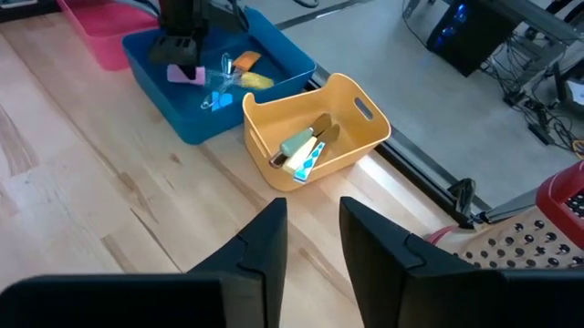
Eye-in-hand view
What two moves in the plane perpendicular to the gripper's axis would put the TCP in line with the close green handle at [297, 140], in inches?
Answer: To center the close green handle at [297, 140] on the tool axis, the gripper moves 0.1 in to the left and 2.0 in down.
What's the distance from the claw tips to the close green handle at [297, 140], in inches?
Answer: The fingertips are 10.6 in from the close green handle at [297, 140].
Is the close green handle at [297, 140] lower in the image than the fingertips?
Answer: No.
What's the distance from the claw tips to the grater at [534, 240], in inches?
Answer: The fingertips are 11.3 in from the grater at [534, 240].
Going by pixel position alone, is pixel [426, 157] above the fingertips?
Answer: Yes.
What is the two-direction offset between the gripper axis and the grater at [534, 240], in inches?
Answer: The sideways and vertical offset from the gripper's axis to the grater at [534, 240] is 8.7 in to the right and 4.5 in down.
